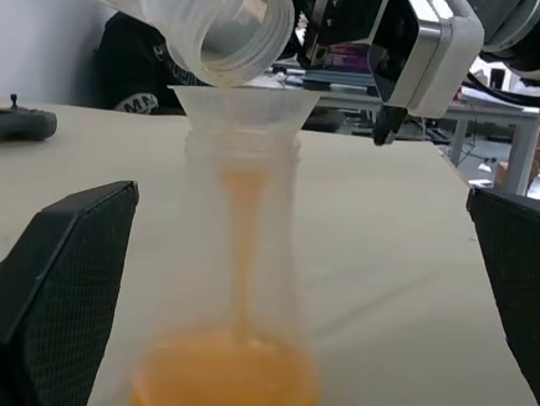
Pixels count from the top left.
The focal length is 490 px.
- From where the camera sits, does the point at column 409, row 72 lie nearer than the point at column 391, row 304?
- Yes.
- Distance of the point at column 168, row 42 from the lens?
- 19.2cm or so.
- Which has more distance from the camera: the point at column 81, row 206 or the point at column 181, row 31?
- The point at column 181, row 31.
